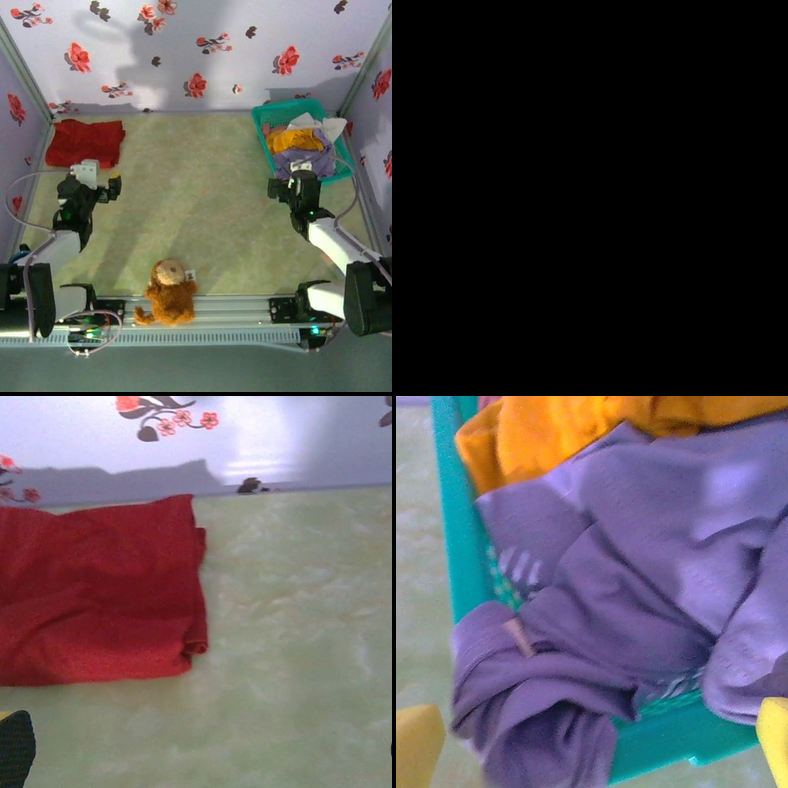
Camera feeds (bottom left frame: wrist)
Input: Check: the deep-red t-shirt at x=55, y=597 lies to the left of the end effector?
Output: yep
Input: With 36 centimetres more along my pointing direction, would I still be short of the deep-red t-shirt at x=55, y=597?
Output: nope
